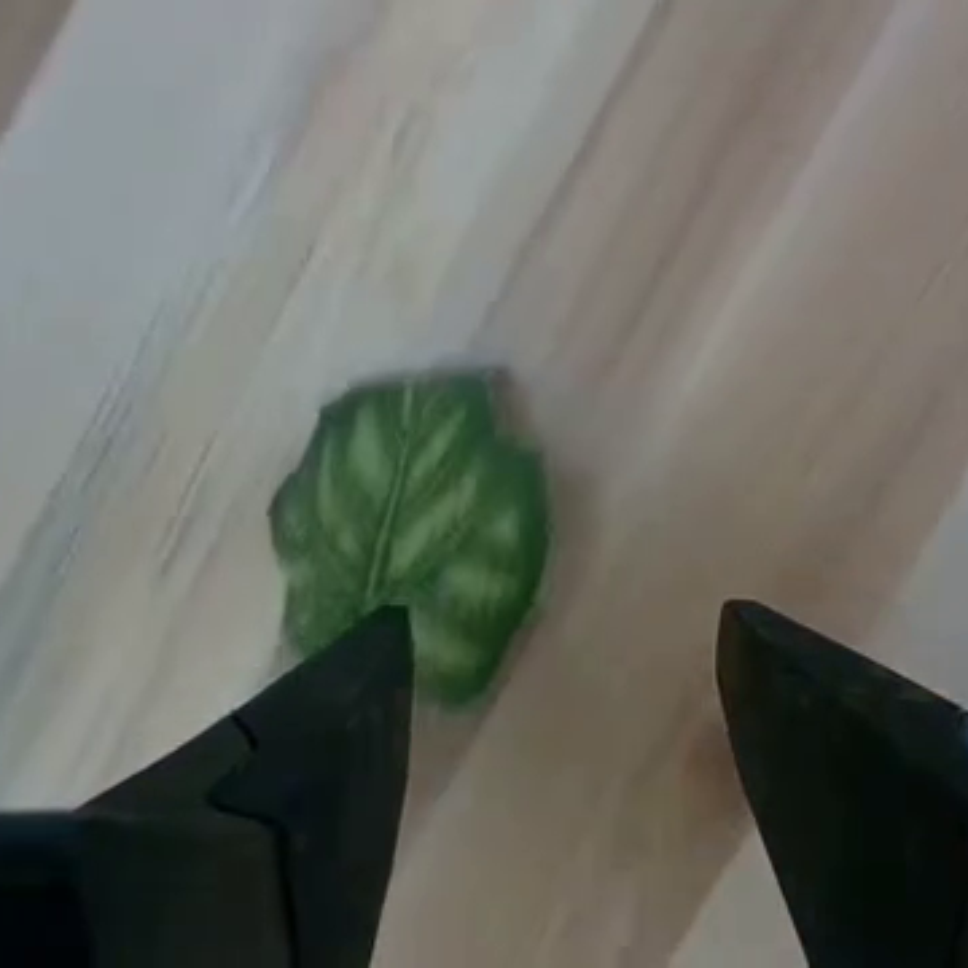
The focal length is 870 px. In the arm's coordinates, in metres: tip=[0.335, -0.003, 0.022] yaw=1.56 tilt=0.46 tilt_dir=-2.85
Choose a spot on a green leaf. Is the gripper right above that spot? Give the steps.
Green leaf: at (415, 528)
Going straight down, the gripper lands at: (576, 628)
Gap right in the picture: about -0.022 m
Gap up in the picture: about 0.016 m
Picture right, in the arm's axes = (cos(yaw), sin(yaw)) = (cos(1.56), sin(1.56)) = (0.011, 1.000)
Picture up, in the arm's axes = (-sin(yaw), cos(yaw)) = (-1.000, 0.011)
Move = gap right * picture right + gap up * picture up = -0.022 * (0.011, 1.000) + 0.016 * (-1.000, 0.011) = (-0.016, -0.022) m
New position = tip + move = (0.335, -0.003) + (-0.016, -0.022) = (0.319, -0.025) m
Length of the move = sqrt((-0.016)^2 + (-0.022)^2) = 0.027 m
Lined up (within 0.02 m)? 0.027 >= 0.02, so no
